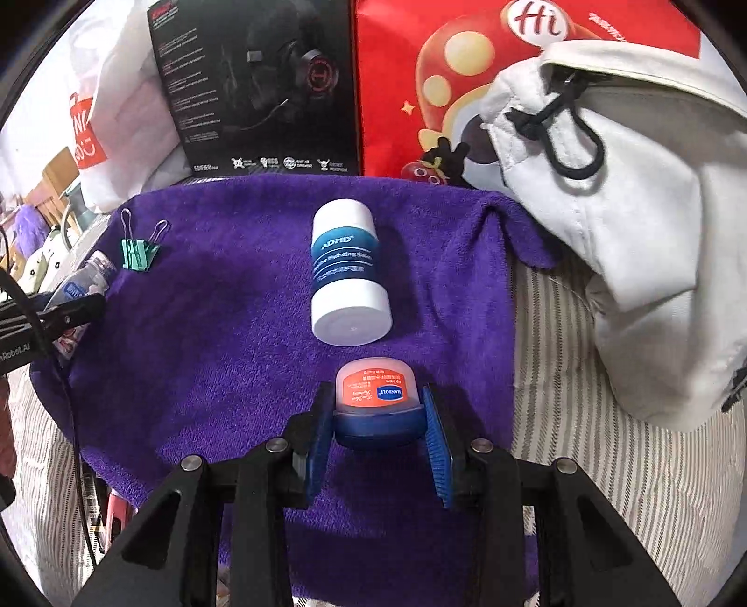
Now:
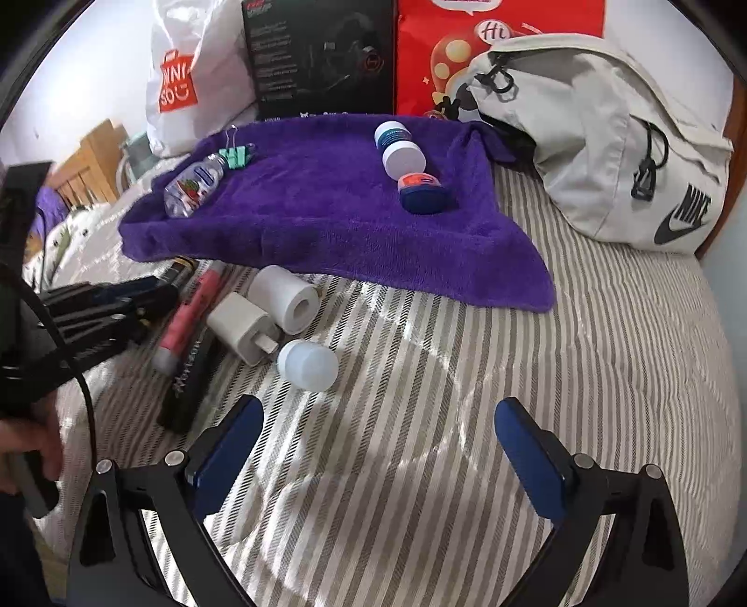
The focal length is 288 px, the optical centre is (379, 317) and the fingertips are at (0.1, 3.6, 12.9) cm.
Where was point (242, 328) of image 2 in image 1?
out of view
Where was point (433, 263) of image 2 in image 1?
out of view
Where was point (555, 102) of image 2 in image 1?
[663, 207]
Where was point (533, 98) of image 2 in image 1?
[628, 194]
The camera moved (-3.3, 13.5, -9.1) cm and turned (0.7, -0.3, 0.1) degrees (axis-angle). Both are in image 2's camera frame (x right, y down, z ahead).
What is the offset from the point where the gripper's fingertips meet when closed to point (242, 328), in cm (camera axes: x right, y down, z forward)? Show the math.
Same point in image 1: out of view, so can't triangulate
Depth ≈ 13.1 cm
Right of the camera ≈ -6.8 cm
Down from the camera ≈ 0.6 cm
Offset = (right, down, depth) - fingertips = (-6.8, 0.6, 13.1) - (0.1, 3.6, 12.9) = (-6.9, -3.0, 0.2) cm
Between the fingers? no
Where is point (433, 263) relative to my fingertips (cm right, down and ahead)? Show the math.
Same point in image 1: out of view, so can't triangulate
Depth ≈ 15.3 cm
Right of the camera ≈ 3.0 cm
Down from the camera ≈ -3.0 cm
Offset = (right, down, depth) - fingertips = (3.0, -3.0, 15.3) - (0.1, 3.6, 12.9) = (2.9, -6.6, 2.4) cm
Between the fingers? no
